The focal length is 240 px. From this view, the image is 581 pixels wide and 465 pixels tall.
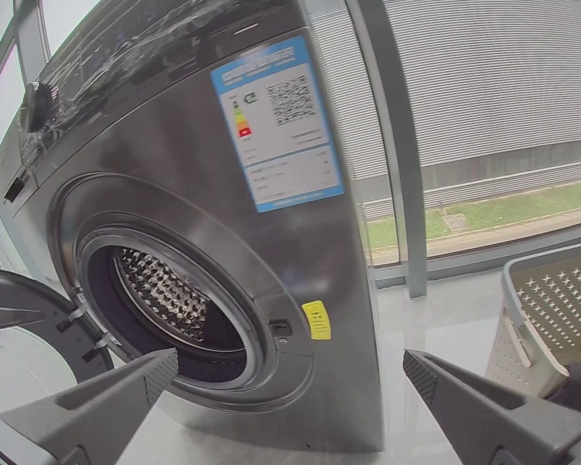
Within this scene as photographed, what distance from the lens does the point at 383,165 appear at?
75.3 centimetres

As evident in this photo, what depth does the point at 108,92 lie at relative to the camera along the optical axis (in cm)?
15.4

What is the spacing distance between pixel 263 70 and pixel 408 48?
0.748 metres

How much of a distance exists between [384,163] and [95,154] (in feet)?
2.537

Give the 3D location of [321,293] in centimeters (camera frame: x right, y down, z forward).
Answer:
(2.8, 5.5, 21.5)

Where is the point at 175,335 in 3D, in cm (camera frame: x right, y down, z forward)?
(-24.3, 22.0, 46.2)

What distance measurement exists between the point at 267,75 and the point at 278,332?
24.6cm

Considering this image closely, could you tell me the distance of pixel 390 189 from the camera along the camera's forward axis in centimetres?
74.6

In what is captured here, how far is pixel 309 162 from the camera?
16.3 centimetres

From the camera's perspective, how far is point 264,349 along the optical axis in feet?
0.925

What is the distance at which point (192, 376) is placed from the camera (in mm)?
384

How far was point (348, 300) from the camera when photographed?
21.3cm

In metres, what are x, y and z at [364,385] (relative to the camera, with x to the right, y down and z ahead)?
(0.096, 0.198, 0.275)

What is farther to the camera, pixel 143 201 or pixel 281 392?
pixel 281 392

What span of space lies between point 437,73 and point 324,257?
2.587 feet

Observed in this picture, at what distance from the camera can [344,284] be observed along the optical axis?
20.6 cm

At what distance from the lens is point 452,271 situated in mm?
818

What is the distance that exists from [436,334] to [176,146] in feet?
2.672

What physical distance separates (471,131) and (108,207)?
3.154 feet

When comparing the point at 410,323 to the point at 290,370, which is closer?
the point at 290,370

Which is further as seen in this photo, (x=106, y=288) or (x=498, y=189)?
(x=498, y=189)

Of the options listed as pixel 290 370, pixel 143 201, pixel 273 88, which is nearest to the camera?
pixel 273 88

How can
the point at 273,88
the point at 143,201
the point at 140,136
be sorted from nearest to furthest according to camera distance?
the point at 273,88, the point at 140,136, the point at 143,201
